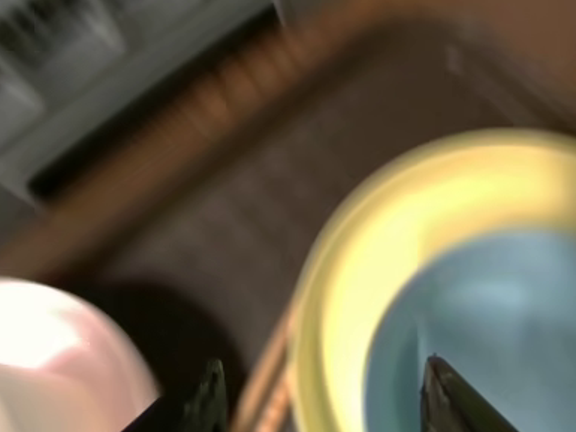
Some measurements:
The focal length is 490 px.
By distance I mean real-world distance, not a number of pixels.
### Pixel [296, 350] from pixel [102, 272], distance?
About 10.1 cm.

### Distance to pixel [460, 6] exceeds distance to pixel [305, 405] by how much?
About 7.4 cm.

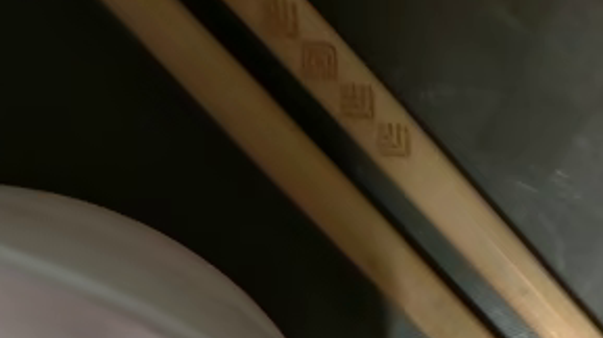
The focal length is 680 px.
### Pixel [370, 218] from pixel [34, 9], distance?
About 5.3 cm.

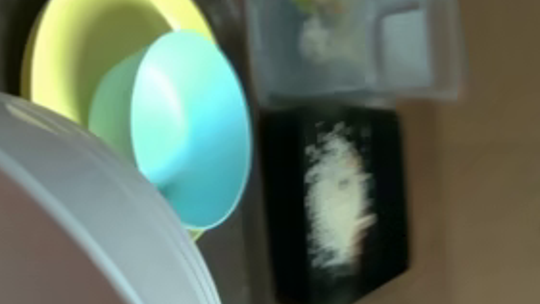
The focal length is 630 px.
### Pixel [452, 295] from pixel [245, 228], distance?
About 66.3 cm.

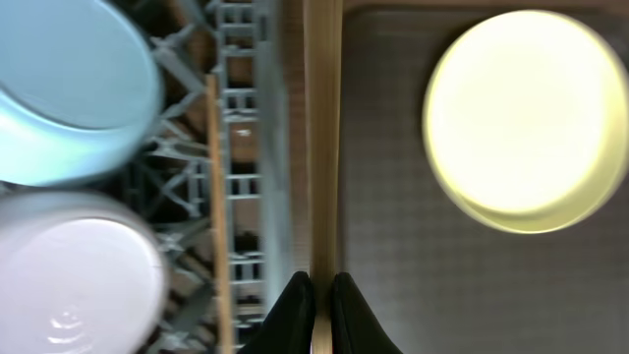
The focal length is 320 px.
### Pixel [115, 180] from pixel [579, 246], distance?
About 40.4 cm.

